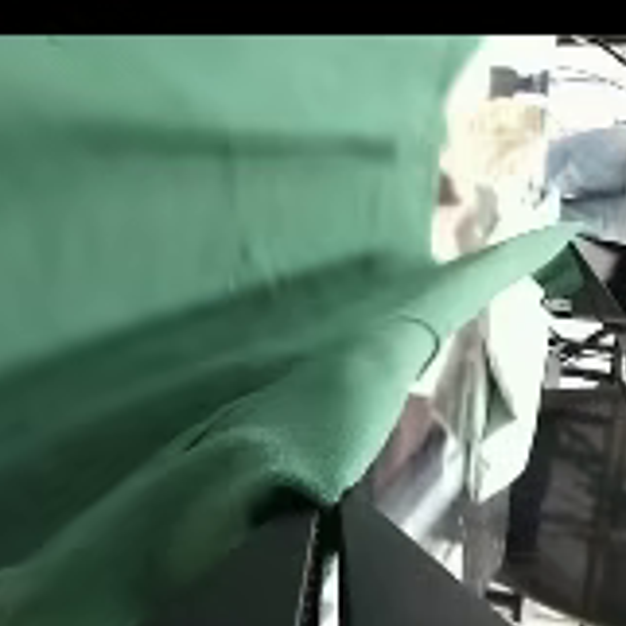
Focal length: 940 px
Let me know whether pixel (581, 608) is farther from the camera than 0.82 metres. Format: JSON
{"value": true}
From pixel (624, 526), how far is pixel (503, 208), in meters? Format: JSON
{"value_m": 1.02}
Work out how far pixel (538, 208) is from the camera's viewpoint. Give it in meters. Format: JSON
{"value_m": 1.06}
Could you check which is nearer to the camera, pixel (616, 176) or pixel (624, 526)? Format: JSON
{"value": "pixel (624, 526)"}
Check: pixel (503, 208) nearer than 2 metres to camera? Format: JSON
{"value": true}
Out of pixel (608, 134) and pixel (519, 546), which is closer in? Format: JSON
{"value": "pixel (519, 546)"}
